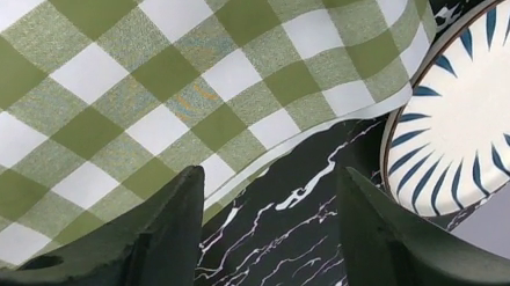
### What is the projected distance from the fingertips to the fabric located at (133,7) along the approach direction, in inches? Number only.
3.3

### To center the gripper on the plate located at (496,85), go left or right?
right

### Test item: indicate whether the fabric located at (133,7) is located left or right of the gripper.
left

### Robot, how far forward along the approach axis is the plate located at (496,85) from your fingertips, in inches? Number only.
6.3

